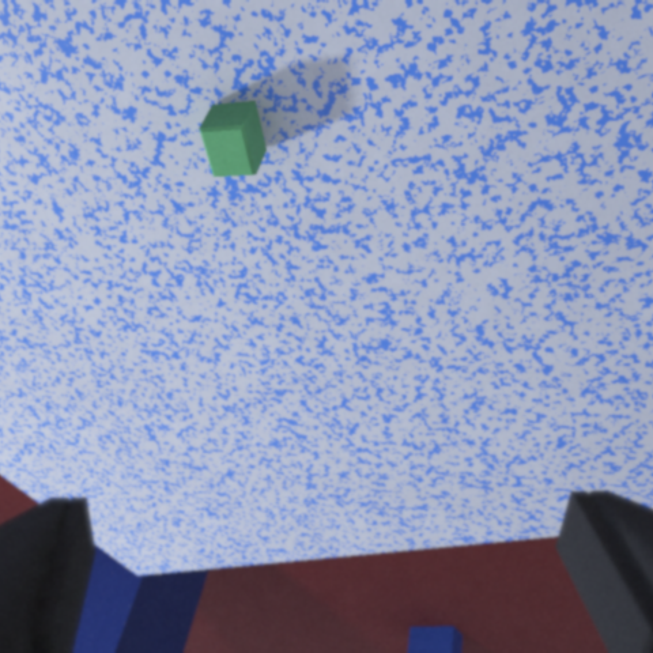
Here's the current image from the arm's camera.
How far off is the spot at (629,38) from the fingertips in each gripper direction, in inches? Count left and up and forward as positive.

-4.8, 1.3, 7.6

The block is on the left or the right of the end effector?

left

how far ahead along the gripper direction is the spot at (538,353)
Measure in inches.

9.4

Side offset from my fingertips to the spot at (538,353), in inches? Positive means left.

-5.5

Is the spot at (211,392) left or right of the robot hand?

left

